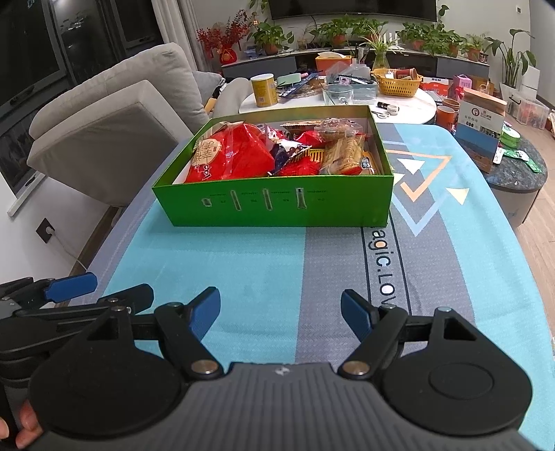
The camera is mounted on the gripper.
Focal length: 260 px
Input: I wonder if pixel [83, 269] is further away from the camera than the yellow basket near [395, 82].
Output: Yes
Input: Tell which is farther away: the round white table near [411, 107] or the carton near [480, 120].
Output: The round white table
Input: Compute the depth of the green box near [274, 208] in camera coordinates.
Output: 27.9 cm
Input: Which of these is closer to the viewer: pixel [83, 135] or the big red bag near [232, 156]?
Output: The big red bag near [232, 156]
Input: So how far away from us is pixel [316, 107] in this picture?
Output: 37.8 cm
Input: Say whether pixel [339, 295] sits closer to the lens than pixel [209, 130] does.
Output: Yes
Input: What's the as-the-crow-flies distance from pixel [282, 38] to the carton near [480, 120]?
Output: 198.7 cm
